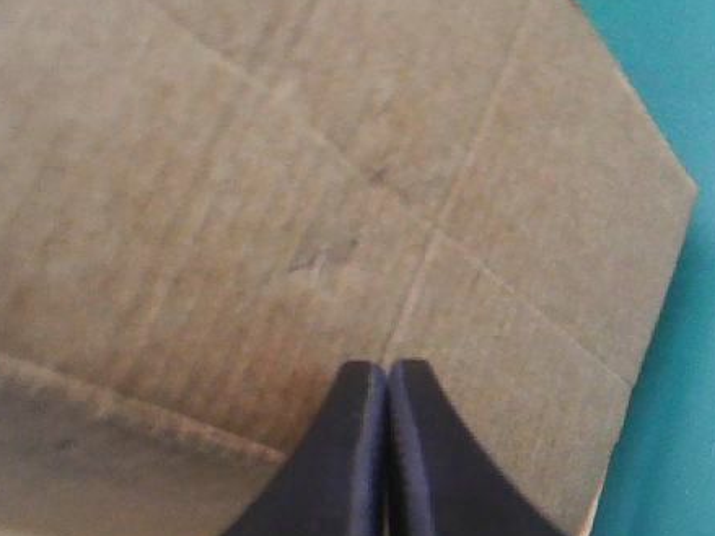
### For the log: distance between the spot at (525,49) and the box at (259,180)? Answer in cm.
6.1

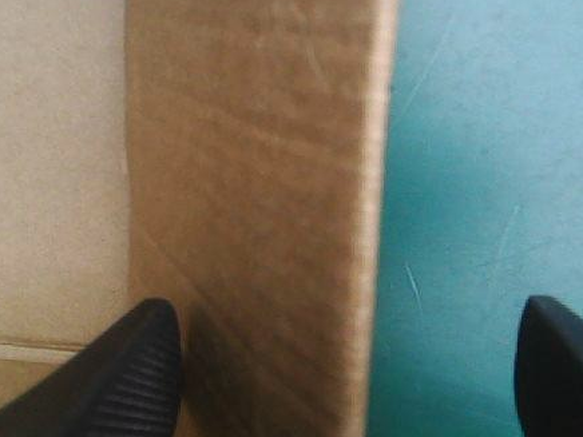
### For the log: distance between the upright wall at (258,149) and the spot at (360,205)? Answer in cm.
2.8

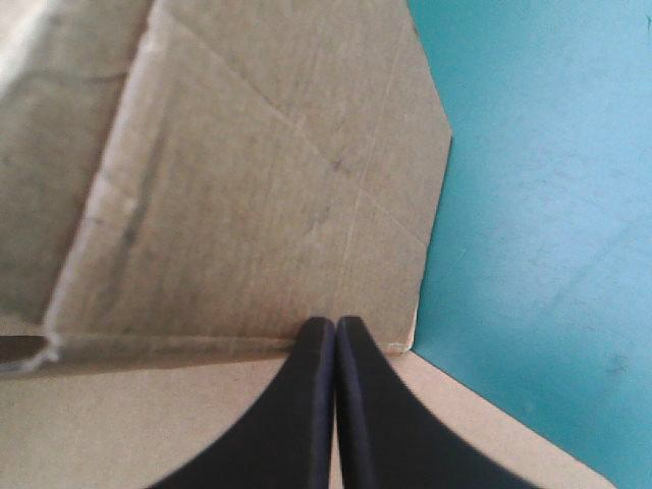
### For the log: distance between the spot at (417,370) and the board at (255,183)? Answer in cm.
15.0

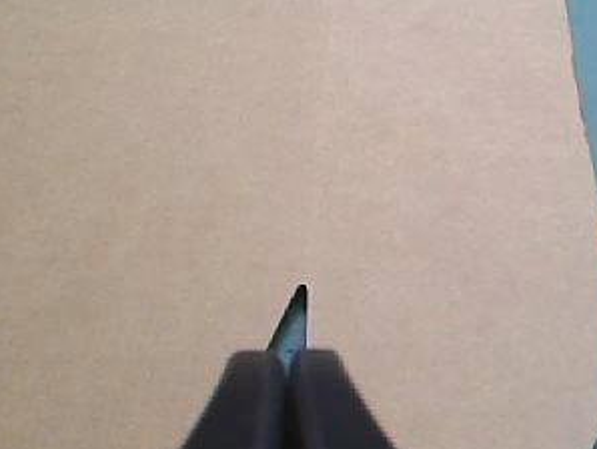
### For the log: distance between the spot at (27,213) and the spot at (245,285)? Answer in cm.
7.9

